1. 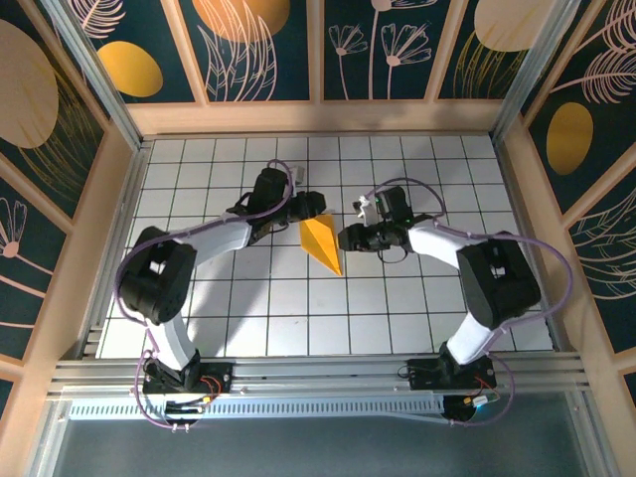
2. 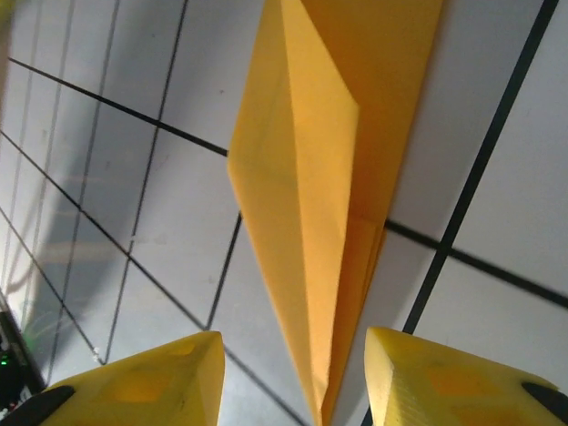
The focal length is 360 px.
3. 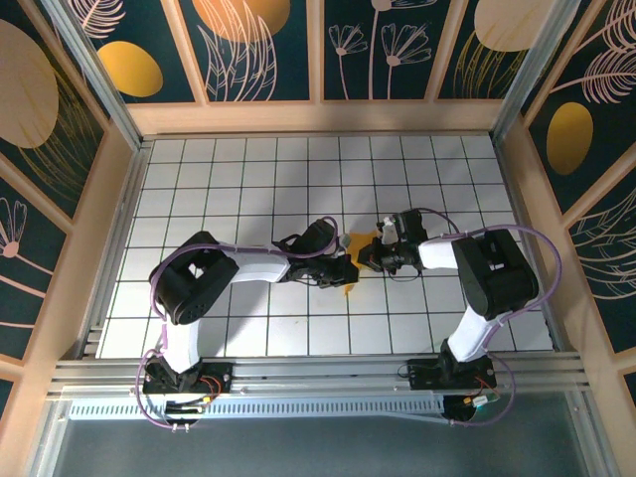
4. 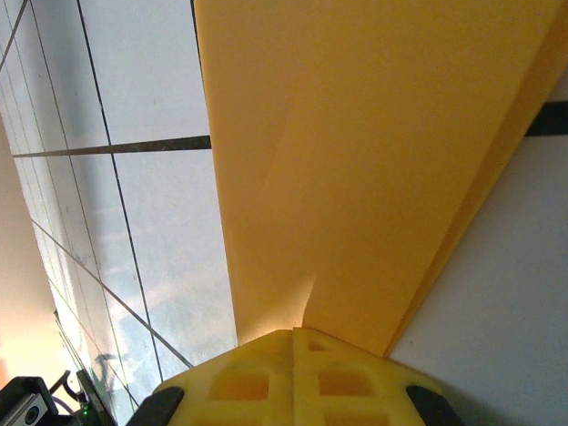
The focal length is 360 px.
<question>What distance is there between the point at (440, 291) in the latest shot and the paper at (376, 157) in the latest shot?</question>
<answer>2.5 cm.</answer>
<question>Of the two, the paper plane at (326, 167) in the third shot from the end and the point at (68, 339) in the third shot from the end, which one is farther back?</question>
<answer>The point at (68, 339) in the third shot from the end.</answer>
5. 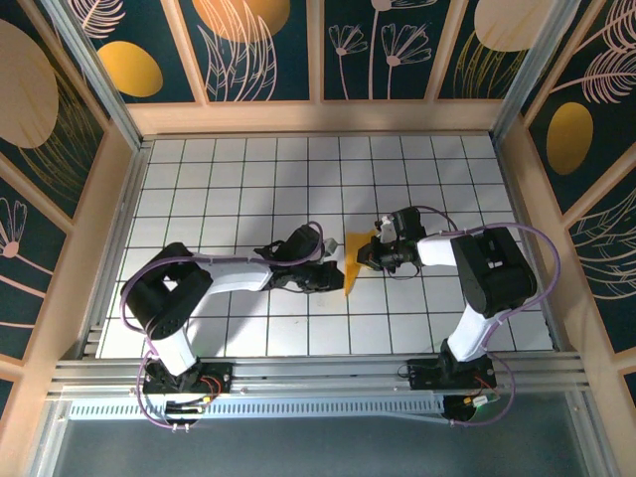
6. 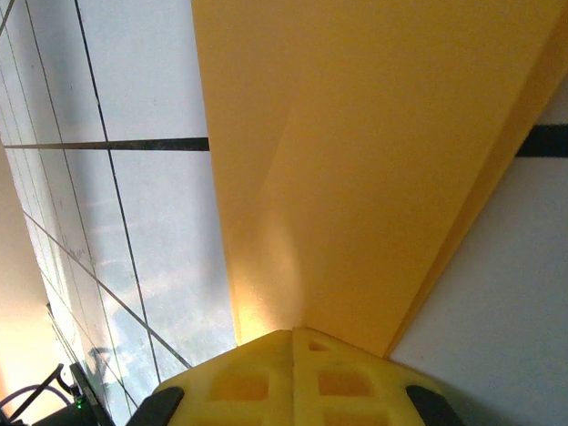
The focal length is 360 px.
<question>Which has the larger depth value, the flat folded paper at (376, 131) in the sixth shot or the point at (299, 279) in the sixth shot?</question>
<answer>The point at (299, 279) in the sixth shot.</answer>
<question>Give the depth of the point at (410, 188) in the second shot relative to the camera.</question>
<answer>13.3 cm.</answer>
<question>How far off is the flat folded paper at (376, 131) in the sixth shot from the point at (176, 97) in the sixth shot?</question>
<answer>7.3 cm.</answer>
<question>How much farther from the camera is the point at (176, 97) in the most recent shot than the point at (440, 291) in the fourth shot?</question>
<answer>5.1 cm.</answer>
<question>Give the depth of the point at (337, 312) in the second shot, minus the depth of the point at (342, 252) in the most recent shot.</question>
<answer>7.6 cm.</answer>
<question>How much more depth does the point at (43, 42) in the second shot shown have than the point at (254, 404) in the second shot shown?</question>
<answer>21.9 cm.</answer>
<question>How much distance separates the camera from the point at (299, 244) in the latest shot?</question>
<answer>8.3 cm.</answer>
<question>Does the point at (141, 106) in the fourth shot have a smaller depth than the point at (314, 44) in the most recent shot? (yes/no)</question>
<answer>No.</answer>
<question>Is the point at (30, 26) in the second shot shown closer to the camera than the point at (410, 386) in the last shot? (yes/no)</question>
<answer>No.</answer>
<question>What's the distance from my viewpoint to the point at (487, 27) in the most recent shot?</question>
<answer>4.6 cm.</answer>
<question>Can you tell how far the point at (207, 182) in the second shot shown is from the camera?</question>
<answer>21.0 cm.</answer>
